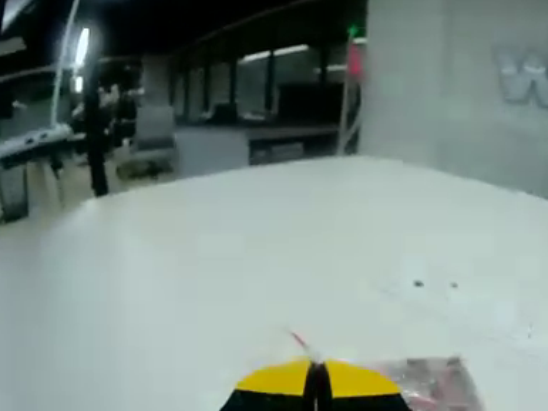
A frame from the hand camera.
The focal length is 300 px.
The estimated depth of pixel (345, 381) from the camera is 82mm.
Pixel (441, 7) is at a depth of 1960mm.
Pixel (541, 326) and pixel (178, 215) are 437mm apart.
